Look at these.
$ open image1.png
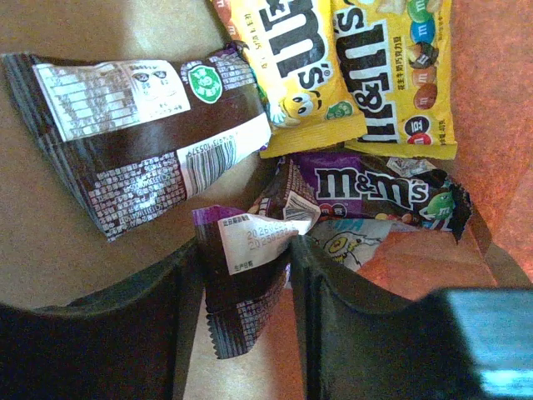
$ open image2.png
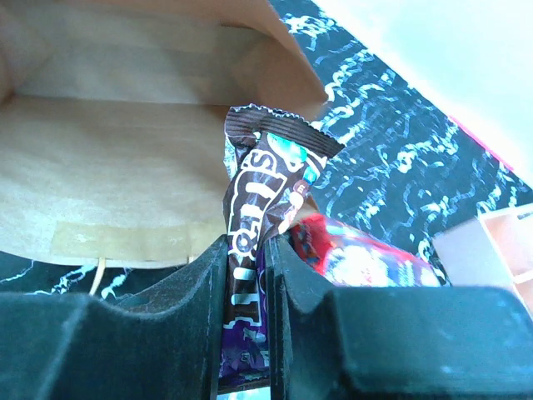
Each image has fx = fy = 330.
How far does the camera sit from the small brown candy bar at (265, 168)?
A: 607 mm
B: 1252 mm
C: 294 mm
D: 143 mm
D
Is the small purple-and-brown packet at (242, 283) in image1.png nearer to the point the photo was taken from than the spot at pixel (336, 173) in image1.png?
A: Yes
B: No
A
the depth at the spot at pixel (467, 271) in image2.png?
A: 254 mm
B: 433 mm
B
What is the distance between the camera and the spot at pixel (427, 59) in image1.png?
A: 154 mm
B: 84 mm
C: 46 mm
A
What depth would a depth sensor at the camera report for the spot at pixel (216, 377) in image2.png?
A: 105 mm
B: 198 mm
A
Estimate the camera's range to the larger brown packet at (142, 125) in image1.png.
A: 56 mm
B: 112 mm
B
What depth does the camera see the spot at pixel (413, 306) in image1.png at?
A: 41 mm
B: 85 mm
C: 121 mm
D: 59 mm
A
